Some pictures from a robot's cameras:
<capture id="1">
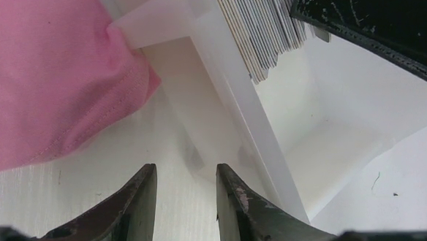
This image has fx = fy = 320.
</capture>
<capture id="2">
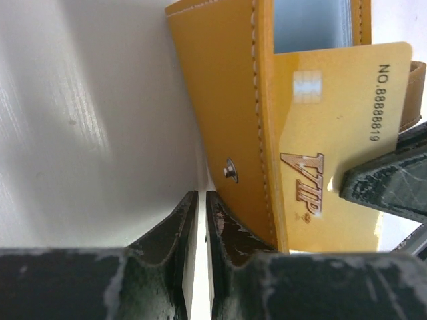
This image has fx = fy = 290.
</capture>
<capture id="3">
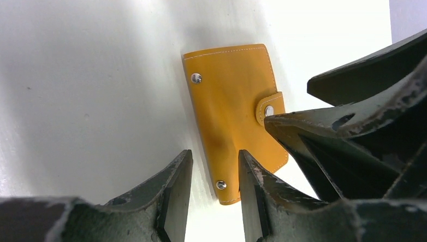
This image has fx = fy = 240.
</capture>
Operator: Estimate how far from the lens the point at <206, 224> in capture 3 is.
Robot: Around 16.3 cm
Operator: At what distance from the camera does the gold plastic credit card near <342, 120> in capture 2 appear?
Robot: Around 9.5 cm
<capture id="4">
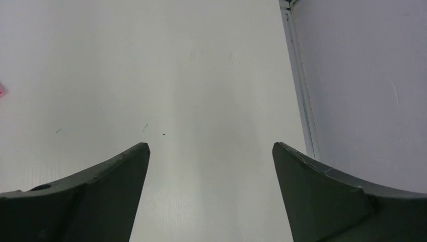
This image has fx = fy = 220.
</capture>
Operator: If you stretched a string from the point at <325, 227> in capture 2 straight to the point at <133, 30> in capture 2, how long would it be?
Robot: Around 10.9 cm
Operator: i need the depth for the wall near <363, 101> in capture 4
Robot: Around 46.8 cm
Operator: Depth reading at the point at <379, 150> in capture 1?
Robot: Around 21.7 cm
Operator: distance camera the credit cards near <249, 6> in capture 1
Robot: Around 11.4 cm
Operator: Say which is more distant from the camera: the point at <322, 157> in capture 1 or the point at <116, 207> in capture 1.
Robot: The point at <322, 157> in capture 1
